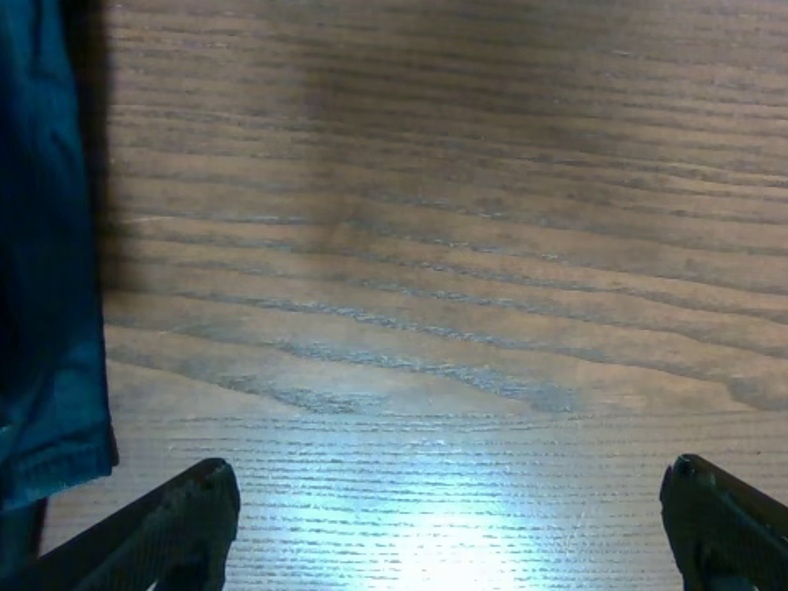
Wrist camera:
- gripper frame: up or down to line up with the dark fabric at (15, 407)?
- down
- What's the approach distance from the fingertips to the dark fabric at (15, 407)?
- about 5.9cm
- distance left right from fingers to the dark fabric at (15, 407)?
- 13.3cm left
